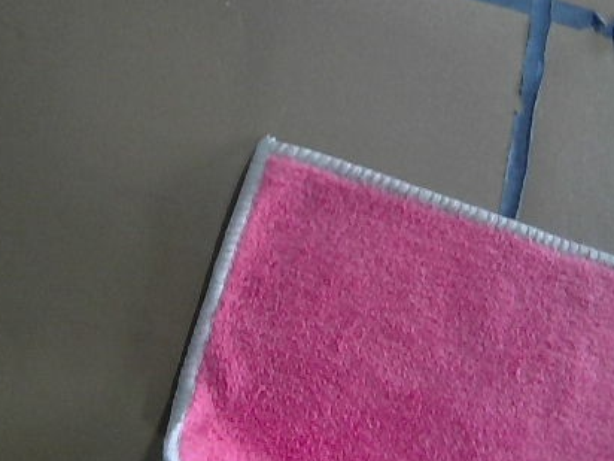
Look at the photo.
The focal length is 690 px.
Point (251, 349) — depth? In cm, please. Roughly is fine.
26 centimeters
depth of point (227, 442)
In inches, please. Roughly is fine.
10 inches
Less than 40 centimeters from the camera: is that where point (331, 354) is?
yes
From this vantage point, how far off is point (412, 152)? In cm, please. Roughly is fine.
28 centimeters
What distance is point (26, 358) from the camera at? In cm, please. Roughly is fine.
24 centimeters
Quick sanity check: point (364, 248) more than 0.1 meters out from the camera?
yes
